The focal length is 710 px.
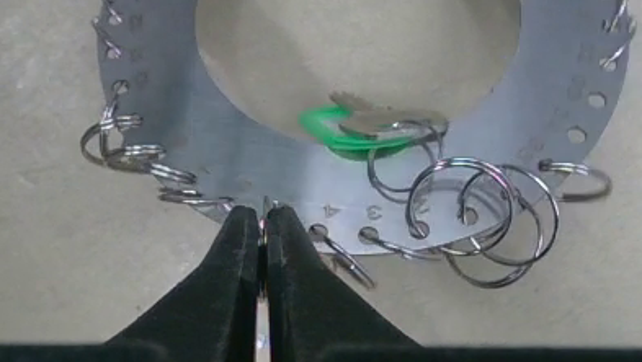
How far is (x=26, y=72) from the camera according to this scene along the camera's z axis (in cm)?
23.4

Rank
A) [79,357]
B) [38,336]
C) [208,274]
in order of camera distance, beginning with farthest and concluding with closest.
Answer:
1. [38,336]
2. [208,274]
3. [79,357]

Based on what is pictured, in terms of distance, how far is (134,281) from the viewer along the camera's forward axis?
0.788 ft

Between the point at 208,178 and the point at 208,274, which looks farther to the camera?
the point at 208,178

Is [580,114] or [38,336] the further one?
[38,336]

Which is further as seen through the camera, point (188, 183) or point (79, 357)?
point (188, 183)

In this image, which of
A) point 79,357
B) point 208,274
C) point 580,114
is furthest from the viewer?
point 580,114

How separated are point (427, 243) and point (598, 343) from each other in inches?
2.63

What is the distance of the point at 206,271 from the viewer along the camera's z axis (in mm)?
105

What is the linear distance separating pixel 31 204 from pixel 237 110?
0.263 feet

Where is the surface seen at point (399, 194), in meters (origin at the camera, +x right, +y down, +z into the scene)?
(0.023, 0.004, 0.220)

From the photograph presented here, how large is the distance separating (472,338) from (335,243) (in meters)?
0.057

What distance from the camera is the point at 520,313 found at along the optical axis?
0.235 metres

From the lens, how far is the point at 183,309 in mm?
90

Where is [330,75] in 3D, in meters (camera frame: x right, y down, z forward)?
(0.003, -0.034, 0.229)

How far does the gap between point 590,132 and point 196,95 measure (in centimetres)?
12.1

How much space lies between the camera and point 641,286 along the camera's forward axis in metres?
0.232

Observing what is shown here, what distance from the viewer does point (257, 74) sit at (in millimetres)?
230

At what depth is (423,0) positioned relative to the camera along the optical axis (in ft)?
0.738

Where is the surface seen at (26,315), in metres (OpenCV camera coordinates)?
(-0.103, 0.047, 0.244)

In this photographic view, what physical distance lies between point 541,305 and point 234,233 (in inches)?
5.64

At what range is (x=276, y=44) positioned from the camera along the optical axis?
22.9cm
